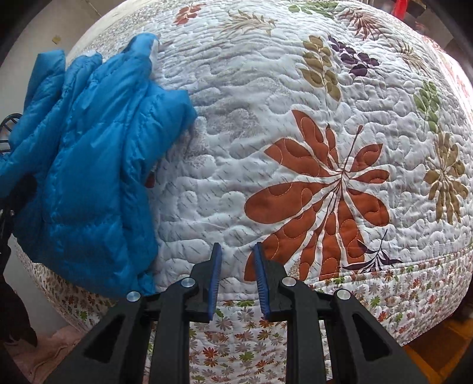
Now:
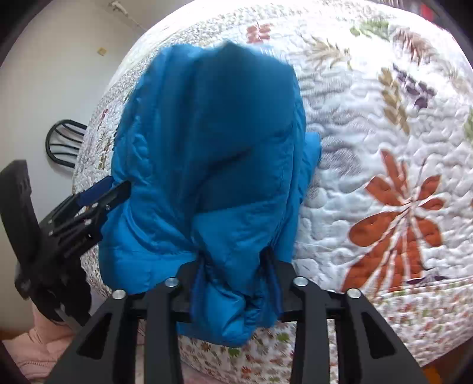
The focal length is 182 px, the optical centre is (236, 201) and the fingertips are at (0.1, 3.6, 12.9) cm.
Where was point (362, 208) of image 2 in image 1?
[262, 175]
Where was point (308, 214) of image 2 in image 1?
[193, 186]
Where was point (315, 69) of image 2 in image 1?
[226, 37]
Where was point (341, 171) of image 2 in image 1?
[234, 134]
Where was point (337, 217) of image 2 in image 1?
[228, 187]
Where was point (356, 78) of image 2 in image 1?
[272, 42]
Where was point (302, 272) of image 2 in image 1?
[192, 255]
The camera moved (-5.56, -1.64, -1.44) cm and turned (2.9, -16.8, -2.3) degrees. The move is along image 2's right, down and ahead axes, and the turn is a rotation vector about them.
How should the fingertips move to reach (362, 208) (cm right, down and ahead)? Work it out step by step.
Same point in image 1: (262, 175)
Lens distortion: too large to triangulate
Estimated depth: about 13.0 cm
Right of the camera: about 10.9 cm
Down from the camera: about 0.6 cm
From the fingertips = (right, down, depth) - fingertips = (10.9, 0.6, 13.0) - (0.1, 3.6, 12.9) = (10.8, -3.0, 0.1) cm
If I closed now, would that point be between the fingertips? no
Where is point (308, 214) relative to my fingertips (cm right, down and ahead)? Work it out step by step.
Same point in image 1: (193, 186)
Lens distortion: too large to triangulate
Estimated depth: about 15.2 cm
Right of the camera: about 6.4 cm
Down from the camera: about 1.2 cm
From the fingertips = (right, down, depth) - fingertips = (6.4, 1.2, 15.2) - (0.1, 3.6, 12.9) = (6.3, -2.4, 2.3) cm
If I closed now, would that point be between the fingertips? no
